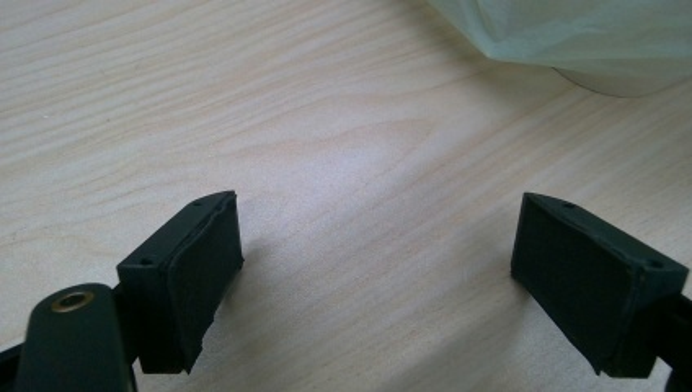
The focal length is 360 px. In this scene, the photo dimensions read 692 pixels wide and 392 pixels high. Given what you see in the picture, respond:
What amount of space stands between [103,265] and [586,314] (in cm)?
12.3

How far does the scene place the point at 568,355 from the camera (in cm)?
9.1

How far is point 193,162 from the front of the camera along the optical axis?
0.392 ft

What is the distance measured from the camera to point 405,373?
0.09m

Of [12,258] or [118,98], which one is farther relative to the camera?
[118,98]

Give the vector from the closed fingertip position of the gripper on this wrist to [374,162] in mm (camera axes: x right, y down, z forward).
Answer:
(0, -19, 6)

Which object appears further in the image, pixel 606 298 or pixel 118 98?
pixel 118 98

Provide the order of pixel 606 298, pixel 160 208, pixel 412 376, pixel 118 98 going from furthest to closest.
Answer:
pixel 118 98, pixel 160 208, pixel 412 376, pixel 606 298

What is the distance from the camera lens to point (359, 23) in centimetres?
15.2

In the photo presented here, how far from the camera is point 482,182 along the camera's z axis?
0.379ft

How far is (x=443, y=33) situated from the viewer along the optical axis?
5.87 inches

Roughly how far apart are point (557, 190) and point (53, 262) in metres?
0.16

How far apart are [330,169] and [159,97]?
0.240 feet

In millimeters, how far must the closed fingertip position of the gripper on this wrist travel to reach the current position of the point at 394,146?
27

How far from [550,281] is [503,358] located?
27mm

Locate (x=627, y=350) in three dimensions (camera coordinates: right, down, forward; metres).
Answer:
(0.050, 0.027, 0.062)

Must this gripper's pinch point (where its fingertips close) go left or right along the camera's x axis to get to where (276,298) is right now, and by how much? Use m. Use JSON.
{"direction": "left", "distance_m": 0.029}

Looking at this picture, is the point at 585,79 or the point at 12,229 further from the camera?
the point at 585,79

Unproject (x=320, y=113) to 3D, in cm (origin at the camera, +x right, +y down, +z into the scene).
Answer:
(-0.9, -3.0, 12.9)

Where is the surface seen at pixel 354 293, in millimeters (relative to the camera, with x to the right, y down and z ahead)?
(3, 27, 100)

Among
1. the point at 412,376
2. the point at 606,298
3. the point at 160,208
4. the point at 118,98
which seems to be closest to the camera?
the point at 606,298

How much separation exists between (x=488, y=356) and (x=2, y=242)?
145mm

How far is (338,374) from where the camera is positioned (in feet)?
0.29

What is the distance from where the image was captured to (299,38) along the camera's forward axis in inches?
5.83

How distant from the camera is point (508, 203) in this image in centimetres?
11.2

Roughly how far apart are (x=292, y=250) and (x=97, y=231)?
0.201 ft

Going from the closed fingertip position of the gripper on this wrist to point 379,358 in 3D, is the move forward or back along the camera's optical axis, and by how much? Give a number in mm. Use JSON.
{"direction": "back", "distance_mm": 22}
